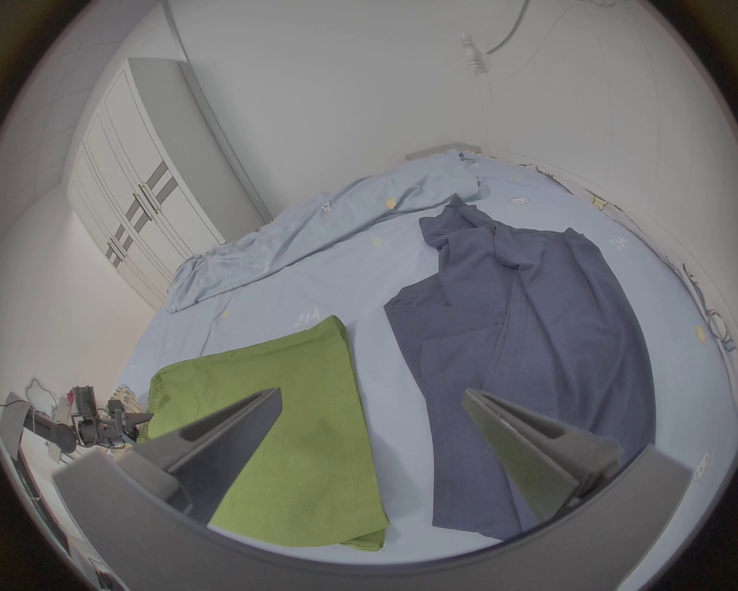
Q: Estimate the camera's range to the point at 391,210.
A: 50.6 cm.
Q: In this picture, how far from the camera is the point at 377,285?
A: 34.2 cm.
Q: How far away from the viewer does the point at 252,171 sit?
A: 120.7 cm.
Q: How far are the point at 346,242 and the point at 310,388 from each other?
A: 36.3 cm.
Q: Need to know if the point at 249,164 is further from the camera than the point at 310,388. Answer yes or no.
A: Yes.
